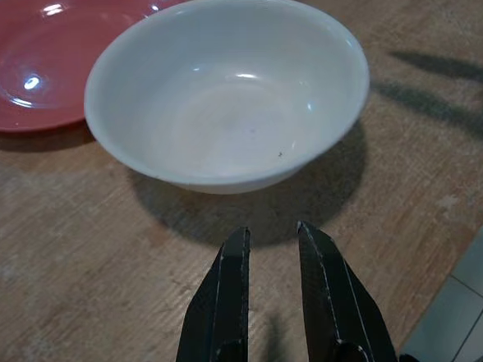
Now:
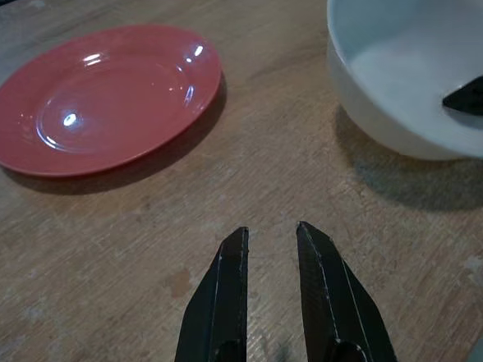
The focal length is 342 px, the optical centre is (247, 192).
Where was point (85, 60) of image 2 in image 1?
[44, 10]
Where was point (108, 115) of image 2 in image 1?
[73, 68]
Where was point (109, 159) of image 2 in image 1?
[77, 113]
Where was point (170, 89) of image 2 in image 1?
hidden
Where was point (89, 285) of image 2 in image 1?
[63, 240]
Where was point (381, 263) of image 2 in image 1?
[360, 205]
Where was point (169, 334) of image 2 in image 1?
[149, 283]
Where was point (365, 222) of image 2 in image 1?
[343, 167]
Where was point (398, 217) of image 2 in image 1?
[377, 161]
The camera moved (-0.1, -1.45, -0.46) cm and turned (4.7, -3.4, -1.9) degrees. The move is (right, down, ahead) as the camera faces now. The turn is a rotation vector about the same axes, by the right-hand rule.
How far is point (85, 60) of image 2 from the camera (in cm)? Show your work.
Match in image 1: (44, 10)
Lens distortion: small
Corrected for the turn = (44, 10) rotated by (-4.7, 3.4, 1.9) degrees = (83, 44)
Parallax in y = 44 - 60 = -16 px
Pixels from centre = 44 - 192 = -148 px
Depth = (focal length * move down - pixels from centre * move ahead) / parallax = (342 * (-1.45) - (-148) * (-0.46)) / (-16) = (-495.9 - 68.08) / (-16) = -563.98 / (-16) = 35.2 cm
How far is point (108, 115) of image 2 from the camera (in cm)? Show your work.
Match in image 1: (73, 68)
Lens distortion: small
Corrected for the turn = (73, 68) rotated by (-4.7, 3.4, 1.9) degrees = (105, 97)
Parallax in y = 97 - 115 = -18 px
Pixels from centre = 97 - 192 = -95 px
Depth = (focal length * move down - pixels from centre * move ahead) / parallax = (342 * (-1.45) - (-95) * (-0.46)) / (-18) = (-495.9 - 43.7) / (-18) = -539.6 / (-18) = 30.0 cm
